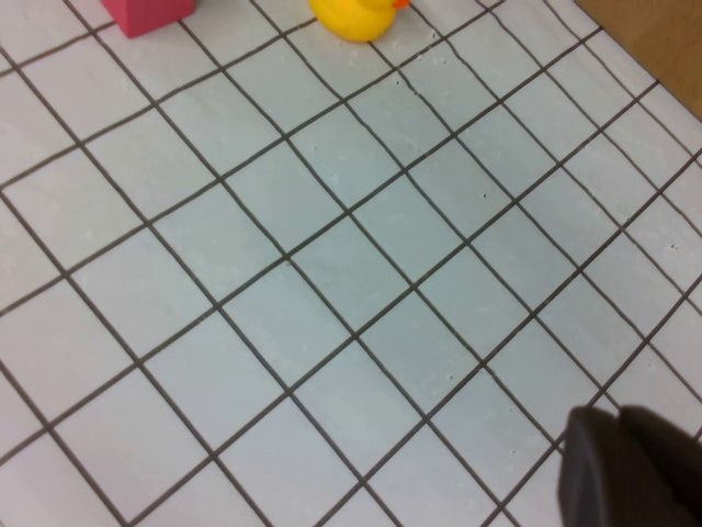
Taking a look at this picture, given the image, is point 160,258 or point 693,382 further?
point 693,382

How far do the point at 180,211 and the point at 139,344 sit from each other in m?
0.063

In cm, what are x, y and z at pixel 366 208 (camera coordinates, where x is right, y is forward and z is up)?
(0.9, 32.6, 3.4)

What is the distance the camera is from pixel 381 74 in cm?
35.7

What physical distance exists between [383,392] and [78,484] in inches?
5.00

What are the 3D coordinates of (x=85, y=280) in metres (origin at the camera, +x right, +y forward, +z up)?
(-0.109, 0.278, -0.001)

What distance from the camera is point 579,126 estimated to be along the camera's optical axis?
1.253 ft

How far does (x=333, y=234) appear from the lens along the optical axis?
12.45 inches

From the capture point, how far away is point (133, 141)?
0.306m

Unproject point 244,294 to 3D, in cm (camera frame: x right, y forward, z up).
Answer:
(-4.6, 29.4, -0.7)

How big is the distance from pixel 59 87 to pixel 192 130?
61mm

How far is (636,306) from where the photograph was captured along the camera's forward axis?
13.71 inches

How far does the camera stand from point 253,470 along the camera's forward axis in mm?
269

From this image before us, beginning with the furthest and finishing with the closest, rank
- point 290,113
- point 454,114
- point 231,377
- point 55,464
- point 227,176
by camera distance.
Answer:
1. point 454,114
2. point 290,113
3. point 227,176
4. point 231,377
5. point 55,464

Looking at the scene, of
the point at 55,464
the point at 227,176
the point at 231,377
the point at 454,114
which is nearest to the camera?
the point at 55,464

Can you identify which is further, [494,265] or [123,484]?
[494,265]

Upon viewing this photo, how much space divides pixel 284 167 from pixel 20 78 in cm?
12.4

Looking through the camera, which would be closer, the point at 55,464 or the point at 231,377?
the point at 55,464

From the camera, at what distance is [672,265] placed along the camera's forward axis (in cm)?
36.4

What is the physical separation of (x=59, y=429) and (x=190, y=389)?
0.164ft

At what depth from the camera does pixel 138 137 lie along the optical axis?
30.7 centimetres

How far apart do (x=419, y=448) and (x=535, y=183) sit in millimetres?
159

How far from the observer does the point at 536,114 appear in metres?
0.377
